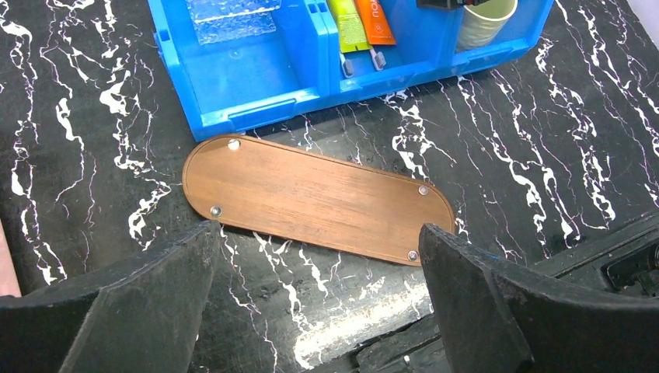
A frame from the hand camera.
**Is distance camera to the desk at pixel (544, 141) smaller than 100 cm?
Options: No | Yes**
Yes

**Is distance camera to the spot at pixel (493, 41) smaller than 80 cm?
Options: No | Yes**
Yes

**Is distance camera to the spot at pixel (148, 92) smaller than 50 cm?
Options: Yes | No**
Yes

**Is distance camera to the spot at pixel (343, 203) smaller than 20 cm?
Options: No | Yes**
No

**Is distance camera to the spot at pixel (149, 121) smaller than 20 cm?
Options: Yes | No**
No

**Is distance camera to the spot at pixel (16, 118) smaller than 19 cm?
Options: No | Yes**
No

